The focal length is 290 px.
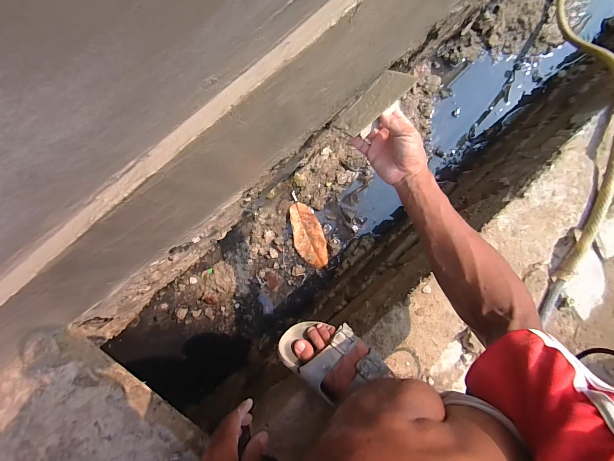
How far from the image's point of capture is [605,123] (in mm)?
547

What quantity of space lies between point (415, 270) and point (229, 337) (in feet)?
1.97

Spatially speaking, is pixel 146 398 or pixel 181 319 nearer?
pixel 146 398

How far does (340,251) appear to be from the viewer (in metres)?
0.89

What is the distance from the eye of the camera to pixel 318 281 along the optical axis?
0.89 metres

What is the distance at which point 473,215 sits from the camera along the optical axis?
583mm

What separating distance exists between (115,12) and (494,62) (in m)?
1.06

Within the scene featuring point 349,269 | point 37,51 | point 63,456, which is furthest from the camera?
point 349,269

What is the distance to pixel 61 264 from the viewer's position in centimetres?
26.9

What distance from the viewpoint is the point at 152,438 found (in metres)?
0.44

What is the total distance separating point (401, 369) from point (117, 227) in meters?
0.50

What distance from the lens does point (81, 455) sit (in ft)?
1.39

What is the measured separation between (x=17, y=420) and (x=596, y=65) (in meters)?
1.35

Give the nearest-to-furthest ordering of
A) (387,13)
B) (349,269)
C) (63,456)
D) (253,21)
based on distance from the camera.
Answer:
(253,21)
(387,13)
(63,456)
(349,269)

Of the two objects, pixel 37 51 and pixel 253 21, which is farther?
pixel 253 21

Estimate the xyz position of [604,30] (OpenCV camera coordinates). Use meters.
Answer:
(0.889, -0.597, 0.874)

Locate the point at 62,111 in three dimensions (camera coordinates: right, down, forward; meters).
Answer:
(-0.139, -0.067, 0.166)

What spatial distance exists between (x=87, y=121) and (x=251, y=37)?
131 mm

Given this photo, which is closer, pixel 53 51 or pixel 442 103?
pixel 53 51

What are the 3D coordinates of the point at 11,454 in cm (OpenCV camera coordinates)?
(-41.1, 31.2, 40.7)

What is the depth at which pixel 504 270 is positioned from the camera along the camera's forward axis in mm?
370

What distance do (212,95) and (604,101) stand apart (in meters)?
0.74

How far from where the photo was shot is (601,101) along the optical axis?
57.5 cm
